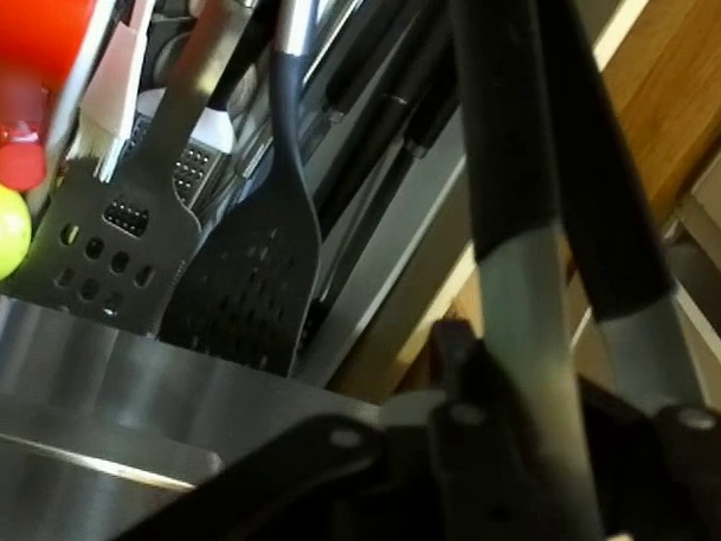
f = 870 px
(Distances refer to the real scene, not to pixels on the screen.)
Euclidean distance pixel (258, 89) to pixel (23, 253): 17.2 centimeters
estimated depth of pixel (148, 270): 52.5 centimeters
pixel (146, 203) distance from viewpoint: 50.5 centimeters
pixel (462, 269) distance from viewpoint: 52.9 centimeters
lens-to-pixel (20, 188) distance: 49.7 centimeters
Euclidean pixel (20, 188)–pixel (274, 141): 15.0 centimeters
